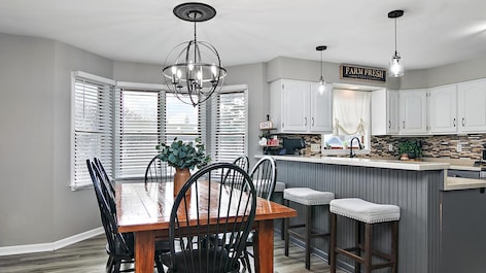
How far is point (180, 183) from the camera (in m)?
2.742
